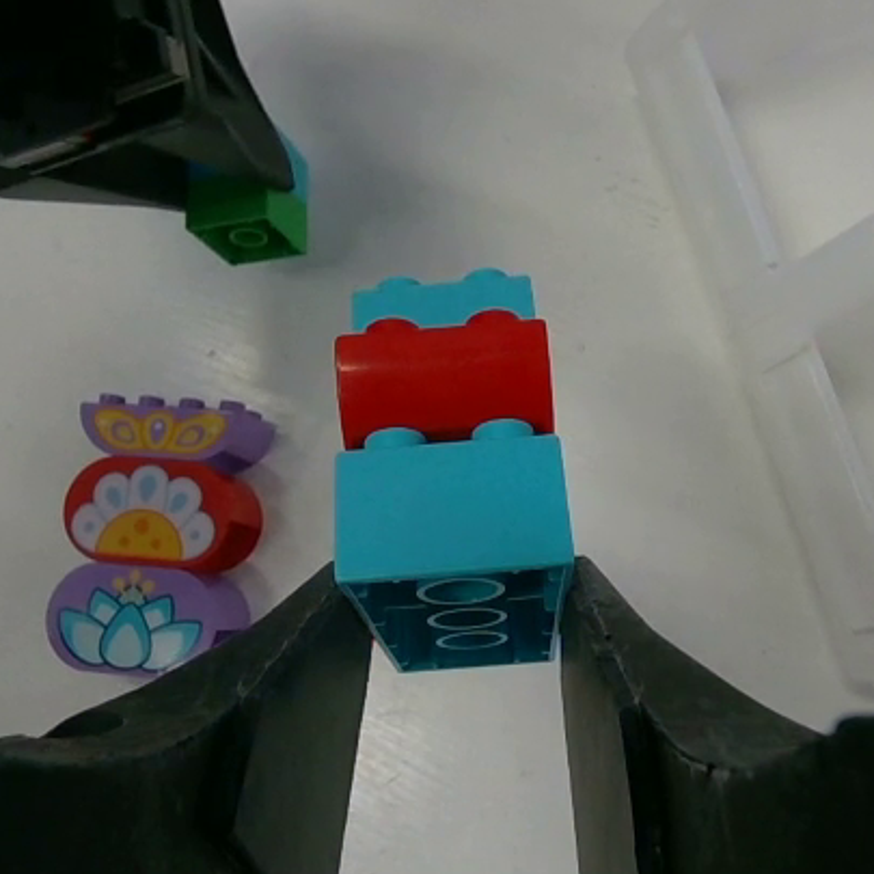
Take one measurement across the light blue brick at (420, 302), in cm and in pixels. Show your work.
Real size ≈ 3.1 cm
Edge pixels: (353, 309), (531, 292)
Size in pixels = √((531 − 353)² + (309 − 292)²) = 179 px
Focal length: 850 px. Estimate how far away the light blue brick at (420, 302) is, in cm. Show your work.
Distance from the camera = focal length × real size / size in pixels = 850 × 3.1 / 179 = 14.7 cm
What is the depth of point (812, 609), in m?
0.301
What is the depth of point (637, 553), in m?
0.310
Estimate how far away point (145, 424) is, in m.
0.306
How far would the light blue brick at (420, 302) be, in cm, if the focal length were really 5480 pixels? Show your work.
Distance from the camera = focal length × real size / size in pixels = 5480 × 3.1 / 179 = 94.9 cm
